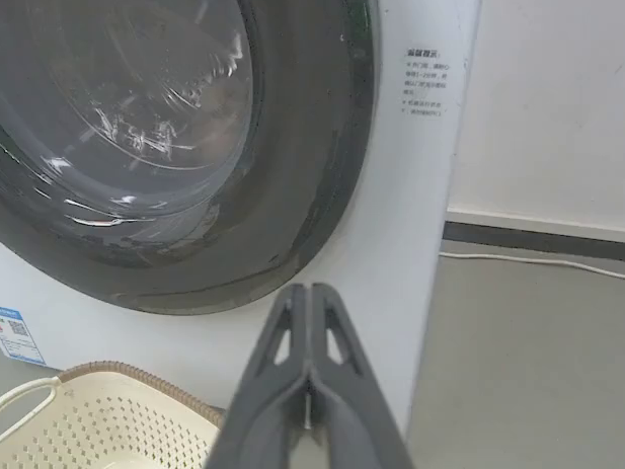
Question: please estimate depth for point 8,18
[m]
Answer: 0.464 m

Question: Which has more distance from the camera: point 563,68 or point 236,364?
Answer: Point 563,68

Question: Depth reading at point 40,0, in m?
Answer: 0.451 m

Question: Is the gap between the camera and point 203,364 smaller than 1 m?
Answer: Yes

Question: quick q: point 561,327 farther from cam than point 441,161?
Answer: Yes

